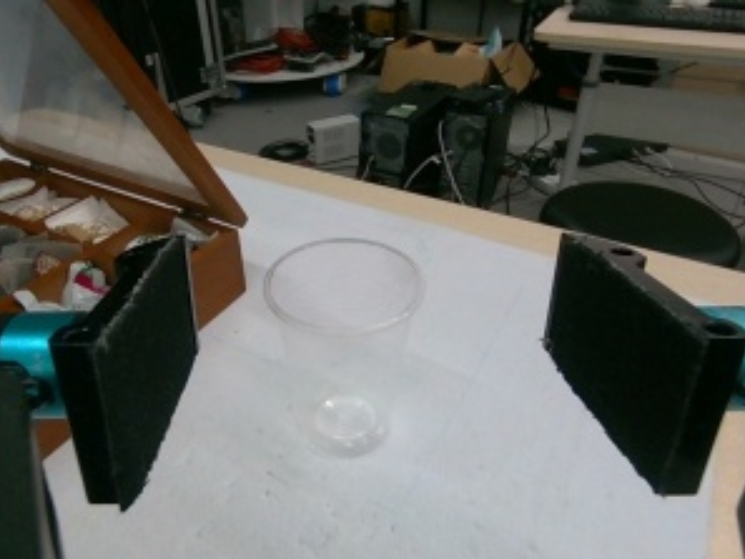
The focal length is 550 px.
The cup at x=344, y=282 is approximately 5 centimeters in width.
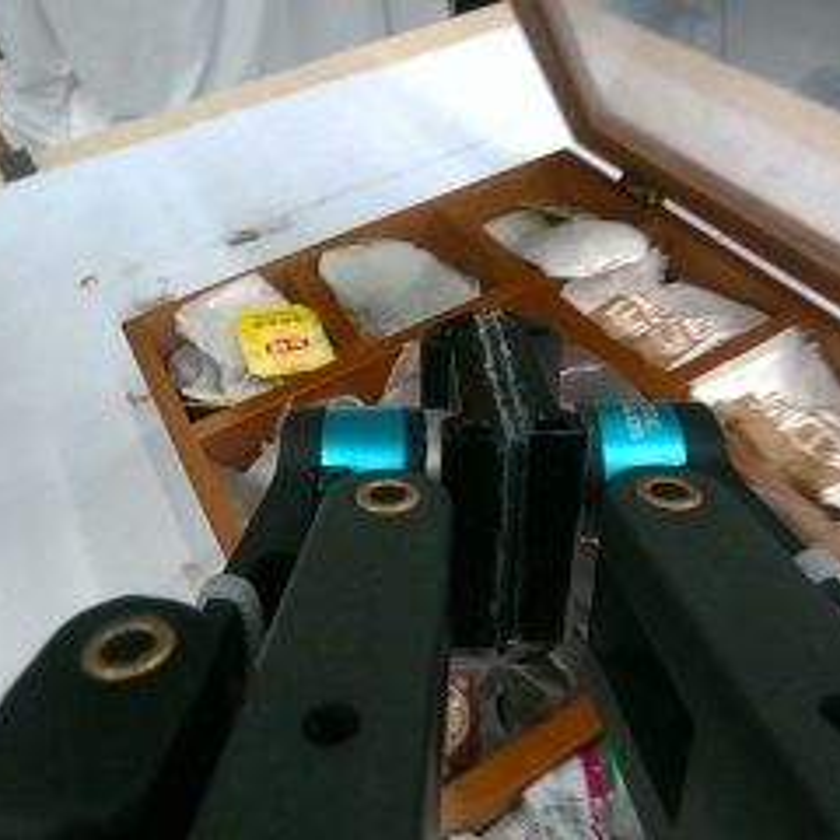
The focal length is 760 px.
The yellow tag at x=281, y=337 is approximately 3 centimeters in width.
